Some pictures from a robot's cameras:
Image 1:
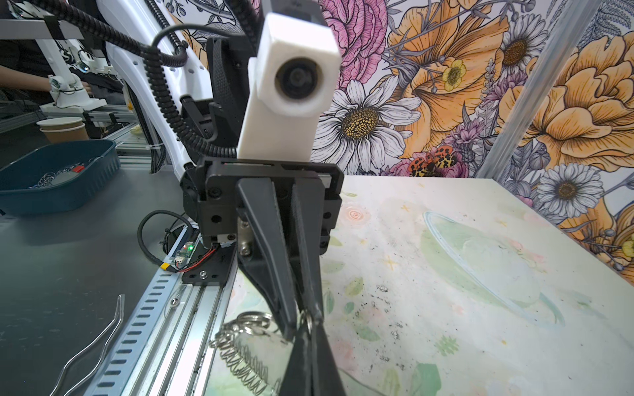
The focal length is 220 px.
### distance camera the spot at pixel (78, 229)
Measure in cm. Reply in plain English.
The z-distance from the camera to the spot at pixel (78, 229) is 43.2 cm.

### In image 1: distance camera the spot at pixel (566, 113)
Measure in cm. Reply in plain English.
The spot at pixel (566, 113) sits 53.8 cm from the camera.

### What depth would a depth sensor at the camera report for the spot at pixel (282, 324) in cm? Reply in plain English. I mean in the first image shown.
The spot at pixel (282, 324) lies at roughly 10.0 cm from the camera.

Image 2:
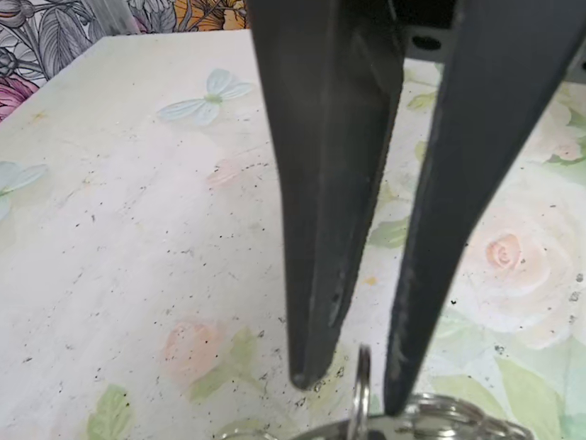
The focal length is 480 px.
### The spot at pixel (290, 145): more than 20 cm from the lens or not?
nope

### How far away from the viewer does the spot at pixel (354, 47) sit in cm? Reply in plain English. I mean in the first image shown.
The spot at pixel (354, 47) sits 54.4 cm from the camera.

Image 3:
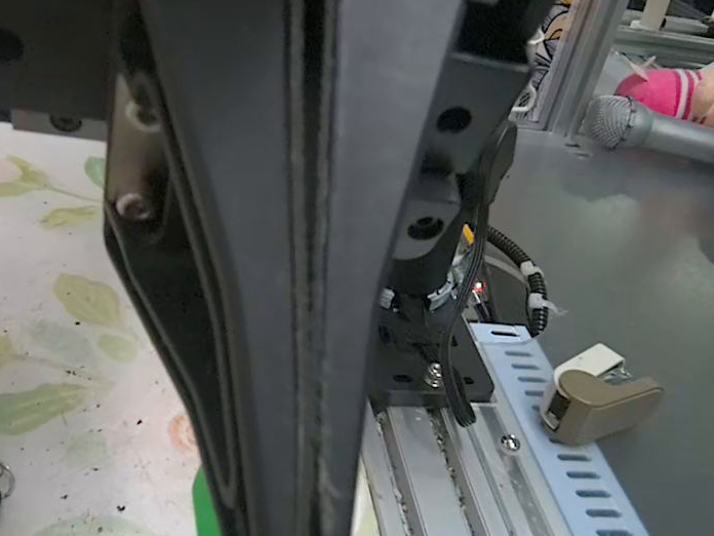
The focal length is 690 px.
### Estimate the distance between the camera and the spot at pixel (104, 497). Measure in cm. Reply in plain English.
From the viewpoint of this photo, the spot at pixel (104, 497) is 28.3 cm away.

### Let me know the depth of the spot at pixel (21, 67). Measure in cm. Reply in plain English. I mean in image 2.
Looking through the camera, the spot at pixel (21, 67) is about 75.1 cm away.

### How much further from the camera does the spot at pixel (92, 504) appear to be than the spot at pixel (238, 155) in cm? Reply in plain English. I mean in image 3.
Along the optical axis, the spot at pixel (92, 504) is offset behind the spot at pixel (238, 155) by 19.3 cm.

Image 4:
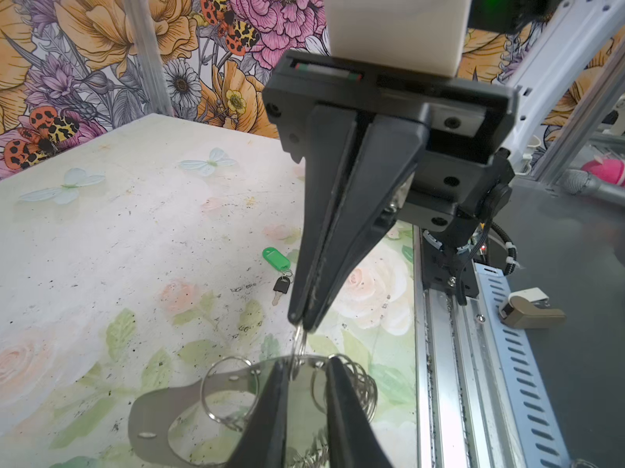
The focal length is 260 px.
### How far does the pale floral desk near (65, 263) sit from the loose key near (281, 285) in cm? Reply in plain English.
The 3D distance between the loose key near (281, 285) and the pale floral desk near (65, 263) comes to 28.5 cm.

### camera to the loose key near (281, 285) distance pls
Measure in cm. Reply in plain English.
The loose key near (281, 285) has a depth from the camera of 34.4 cm.

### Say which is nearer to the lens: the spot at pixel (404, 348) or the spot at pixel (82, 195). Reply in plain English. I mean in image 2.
Measured from the camera, the closer of the spot at pixel (404, 348) and the spot at pixel (82, 195) is the spot at pixel (404, 348).

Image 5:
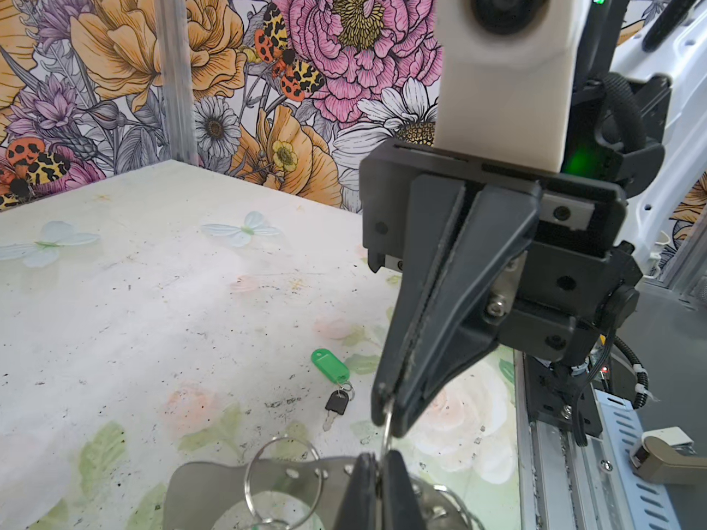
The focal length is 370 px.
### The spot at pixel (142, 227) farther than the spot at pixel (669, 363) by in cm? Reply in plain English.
The spot at pixel (142, 227) is farther from the camera than the spot at pixel (669, 363) by 12.6 cm.

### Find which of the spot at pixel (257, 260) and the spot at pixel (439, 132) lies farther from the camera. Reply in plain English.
Of the spot at pixel (257, 260) and the spot at pixel (439, 132), the one sitting further away is the spot at pixel (257, 260).

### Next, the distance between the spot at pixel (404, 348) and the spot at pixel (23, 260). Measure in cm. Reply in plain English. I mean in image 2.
The vector from the spot at pixel (404, 348) to the spot at pixel (23, 260) has a length of 46.5 cm.

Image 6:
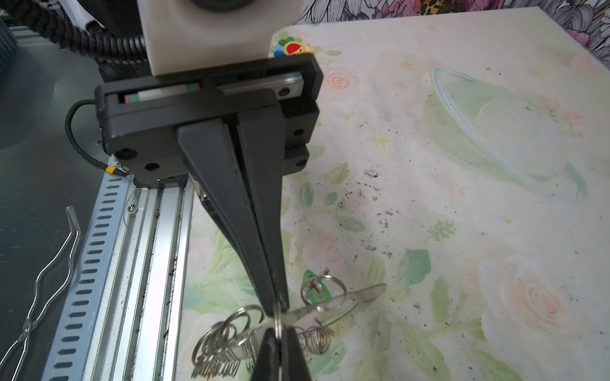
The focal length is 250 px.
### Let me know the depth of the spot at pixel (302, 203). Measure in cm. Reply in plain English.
The range from the camera to the spot at pixel (302, 203) is 33.4 cm.

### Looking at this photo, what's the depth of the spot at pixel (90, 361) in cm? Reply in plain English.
The spot at pixel (90, 361) is at a depth of 23.0 cm.

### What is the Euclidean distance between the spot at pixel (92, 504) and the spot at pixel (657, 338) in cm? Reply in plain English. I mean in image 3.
From the spot at pixel (92, 504) to the spot at pixel (657, 338) it is 36.6 cm.

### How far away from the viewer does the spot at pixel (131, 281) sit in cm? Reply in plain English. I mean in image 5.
The picture puts the spot at pixel (131, 281) at a depth of 46.5 cm.

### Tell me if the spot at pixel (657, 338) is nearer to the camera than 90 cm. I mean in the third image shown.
yep

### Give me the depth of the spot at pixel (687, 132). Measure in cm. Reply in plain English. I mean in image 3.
The distance between the lens and the spot at pixel (687, 132) is 72.0 cm.

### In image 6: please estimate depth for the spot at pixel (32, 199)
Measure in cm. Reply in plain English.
The picture puts the spot at pixel (32, 199) at a depth of 30.9 cm.

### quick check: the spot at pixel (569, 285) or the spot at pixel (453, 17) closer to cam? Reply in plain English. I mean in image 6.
Looking at the spot at pixel (569, 285) and the spot at pixel (453, 17), the camera sits closer to the spot at pixel (569, 285).

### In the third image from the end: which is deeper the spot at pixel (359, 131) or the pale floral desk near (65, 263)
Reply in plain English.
Given the spot at pixel (359, 131) and the pale floral desk near (65, 263), the farther one from the lens is the pale floral desk near (65, 263).

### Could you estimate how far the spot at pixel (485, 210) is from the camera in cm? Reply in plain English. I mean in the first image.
Along the camera's viewing axis, the spot at pixel (485, 210) is 55.6 cm out.

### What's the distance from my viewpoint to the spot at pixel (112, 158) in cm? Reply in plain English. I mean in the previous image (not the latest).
The distance from the camera to the spot at pixel (112, 158) is 74.9 cm.

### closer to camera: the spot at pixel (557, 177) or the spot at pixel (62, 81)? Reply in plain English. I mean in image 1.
Looking at the spot at pixel (557, 177) and the spot at pixel (62, 81), the camera sits closer to the spot at pixel (557, 177).

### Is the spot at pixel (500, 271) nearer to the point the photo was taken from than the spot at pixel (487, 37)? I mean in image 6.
yep

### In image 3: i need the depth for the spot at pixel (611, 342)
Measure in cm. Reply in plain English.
From where the picture was taken, the spot at pixel (611, 342) is about 45.5 cm away.

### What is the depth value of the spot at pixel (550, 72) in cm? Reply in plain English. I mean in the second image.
Measured from the camera, the spot at pixel (550, 72) is 6.4 cm away.

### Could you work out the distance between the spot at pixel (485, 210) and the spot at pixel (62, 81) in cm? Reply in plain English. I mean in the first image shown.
The 3D distance between the spot at pixel (485, 210) and the spot at pixel (62, 81) comes to 151.3 cm.

